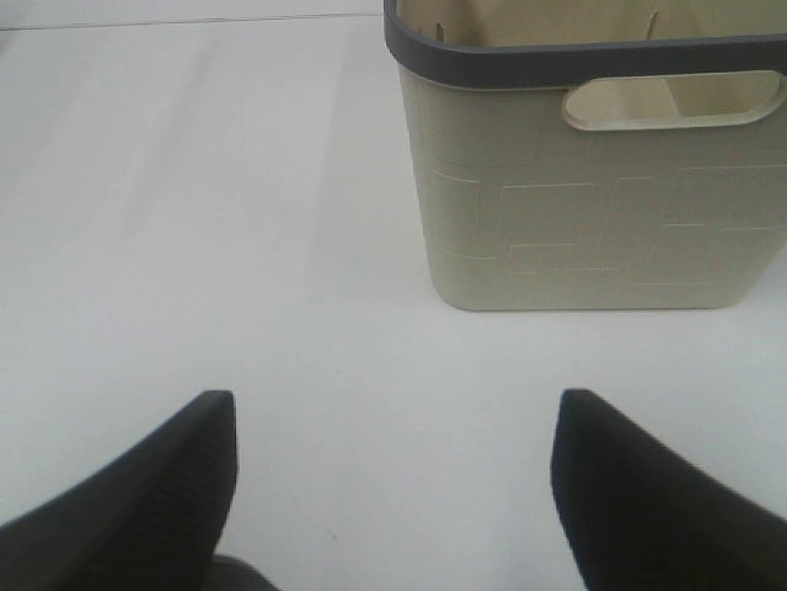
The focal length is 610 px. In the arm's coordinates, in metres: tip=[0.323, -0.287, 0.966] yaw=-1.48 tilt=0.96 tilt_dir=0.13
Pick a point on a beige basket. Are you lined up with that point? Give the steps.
Beige basket: pixel (590, 235)
Spot straight below the gripper: below the picture
Error right in the picture ~ 0.110 m
Error up in the picture ~ 0.177 m
Picture right, in the arm's axes = (cos(yaw), sin(yaw)) = (cos(-1.48), sin(-1.48)) = (0.091, -0.996)
Picture up, in the arm's axes = (-sin(yaw), cos(yaw)) = (0.996, 0.091)
Move = error right * picture right + error up * picture up = 0.110 * (0.091, -0.996) + 0.177 * (0.996, 0.091) = (0.186, -0.093) m
Target = tip + move = (0.323, -0.287) + (0.186, -0.093) = (0.509, -0.380) m
Distance to move = sqrt(0.186**2 + (-0.093)**2) = 0.208 m
Lined up (within 0.02 m)? 0.208 >= 0.02, so no
